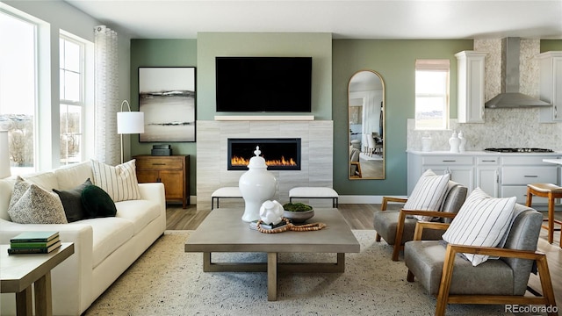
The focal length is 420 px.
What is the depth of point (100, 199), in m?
3.533
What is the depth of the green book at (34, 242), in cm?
217.8
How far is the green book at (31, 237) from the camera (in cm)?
218.9
